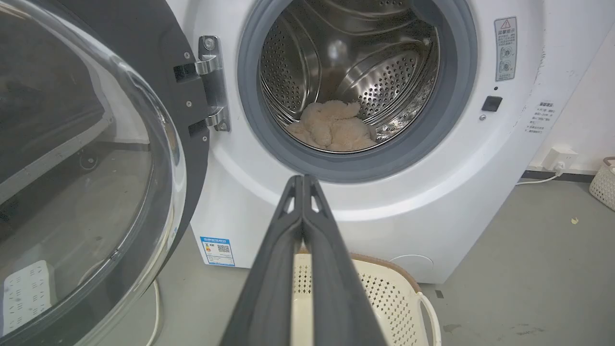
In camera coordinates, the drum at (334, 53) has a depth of 660 mm.
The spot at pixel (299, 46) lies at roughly 643 mm from the camera.
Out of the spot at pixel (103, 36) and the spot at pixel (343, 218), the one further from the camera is the spot at pixel (343, 218).
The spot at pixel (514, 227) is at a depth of 765 mm.
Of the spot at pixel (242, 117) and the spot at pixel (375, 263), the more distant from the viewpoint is the spot at pixel (375, 263).
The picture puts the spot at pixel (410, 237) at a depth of 477 mm.
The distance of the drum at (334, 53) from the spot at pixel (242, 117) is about 414 mm.
